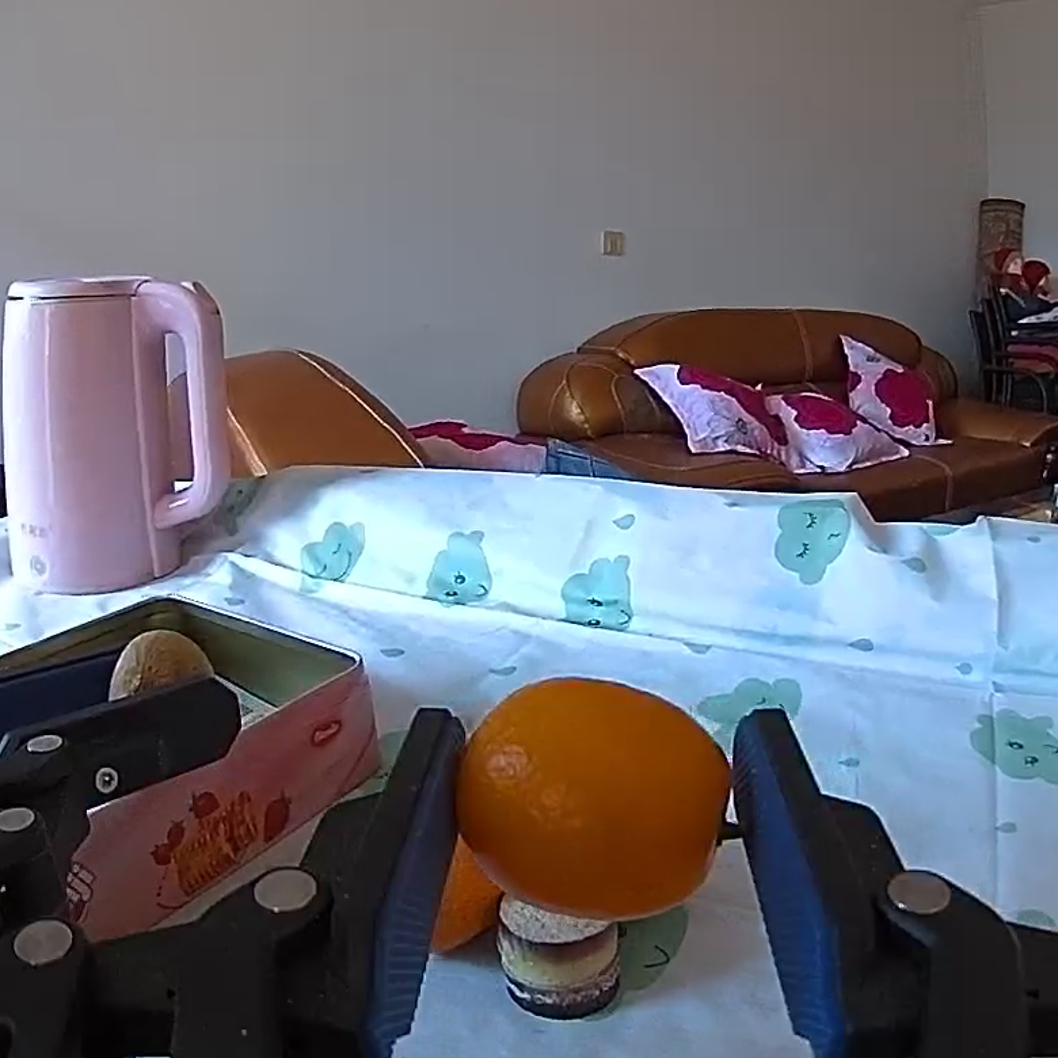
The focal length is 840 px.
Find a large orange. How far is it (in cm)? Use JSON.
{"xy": [586, 790], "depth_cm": 10.2}
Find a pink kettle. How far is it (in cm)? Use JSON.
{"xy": [96, 502], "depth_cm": 49.9}
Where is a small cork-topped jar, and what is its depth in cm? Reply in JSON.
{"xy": [564, 961], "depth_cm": 19.5}
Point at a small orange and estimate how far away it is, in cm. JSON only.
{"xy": [465, 899], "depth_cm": 20.9}
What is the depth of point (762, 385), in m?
2.877
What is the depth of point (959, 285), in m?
3.985
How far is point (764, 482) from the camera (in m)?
2.192
